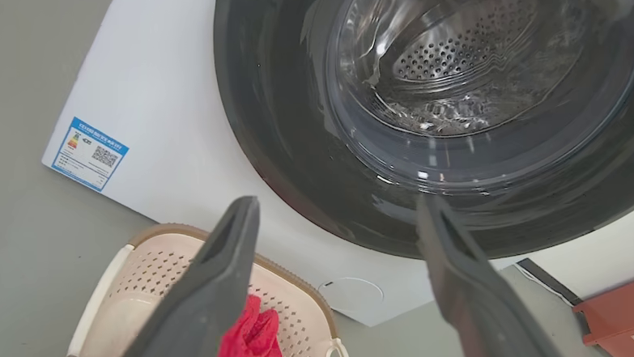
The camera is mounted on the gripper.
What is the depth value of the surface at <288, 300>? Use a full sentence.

Measured from the camera, the surface at <288, 300> is 580 mm away.

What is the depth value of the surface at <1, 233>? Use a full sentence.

Measured from the camera, the surface at <1, 233> is 516 mm away.

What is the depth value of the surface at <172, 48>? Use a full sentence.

Measured from the camera, the surface at <172, 48> is 409 mm away.

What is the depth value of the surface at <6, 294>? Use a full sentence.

Measured from the camera, the surface at <6, 294> is 486 mm away.

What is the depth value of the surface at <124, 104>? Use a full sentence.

Measured from the camera, the surface at <124, 104> is 470 mm away.

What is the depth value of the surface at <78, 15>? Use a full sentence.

Measured from the camera, the surface at <78, 15> is 792 mm away.

